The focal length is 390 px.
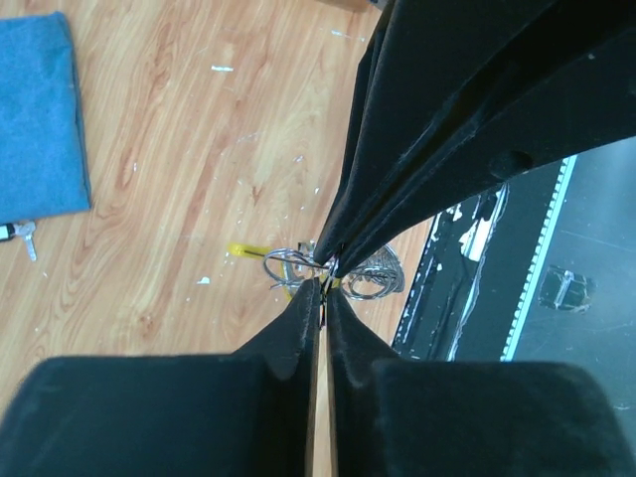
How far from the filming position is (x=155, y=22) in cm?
47.0

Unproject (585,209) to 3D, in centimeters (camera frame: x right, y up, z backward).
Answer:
(30.0, 3.8, -44.0)

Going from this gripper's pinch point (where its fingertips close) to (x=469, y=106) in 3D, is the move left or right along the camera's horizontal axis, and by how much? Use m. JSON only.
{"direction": "right", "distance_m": 0.032}

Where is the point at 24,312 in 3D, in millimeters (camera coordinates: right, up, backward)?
(-354, -83, -453)

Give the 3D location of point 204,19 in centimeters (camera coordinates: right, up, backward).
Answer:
(-14.6, 27.1, -46.8)

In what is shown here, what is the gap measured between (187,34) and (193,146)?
140mm

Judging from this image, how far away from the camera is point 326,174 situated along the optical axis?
45.2 centimetres

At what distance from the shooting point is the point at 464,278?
439 mm

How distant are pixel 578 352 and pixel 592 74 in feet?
1.528

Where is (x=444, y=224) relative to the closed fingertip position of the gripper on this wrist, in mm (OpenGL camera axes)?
(139, 39, -295)

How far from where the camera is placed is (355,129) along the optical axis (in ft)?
0.449

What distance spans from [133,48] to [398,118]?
0.500m

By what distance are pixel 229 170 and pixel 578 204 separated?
406mm

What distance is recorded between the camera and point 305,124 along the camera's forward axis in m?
0.456

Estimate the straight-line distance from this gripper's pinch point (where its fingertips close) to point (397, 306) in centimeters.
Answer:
30.8

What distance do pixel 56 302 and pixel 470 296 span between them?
1.580 ft

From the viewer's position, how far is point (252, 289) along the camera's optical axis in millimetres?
446

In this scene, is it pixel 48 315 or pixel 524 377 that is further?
pixel 48 315

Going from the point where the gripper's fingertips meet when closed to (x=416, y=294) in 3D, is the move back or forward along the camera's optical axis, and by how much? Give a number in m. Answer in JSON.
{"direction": "forward", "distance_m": 0.291}

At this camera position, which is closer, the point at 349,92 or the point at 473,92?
the point at 473,92

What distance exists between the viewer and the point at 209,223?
45.3cm

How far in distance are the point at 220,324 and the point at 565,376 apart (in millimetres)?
442

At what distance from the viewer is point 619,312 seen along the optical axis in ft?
1.413

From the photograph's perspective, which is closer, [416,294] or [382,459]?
[382,459]

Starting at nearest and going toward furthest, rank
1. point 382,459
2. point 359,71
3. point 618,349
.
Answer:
point 382,459
point 359,71
point 618,349

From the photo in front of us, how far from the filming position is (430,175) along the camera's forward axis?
0.320ft

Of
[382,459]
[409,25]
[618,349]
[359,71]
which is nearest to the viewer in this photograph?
[382,459]
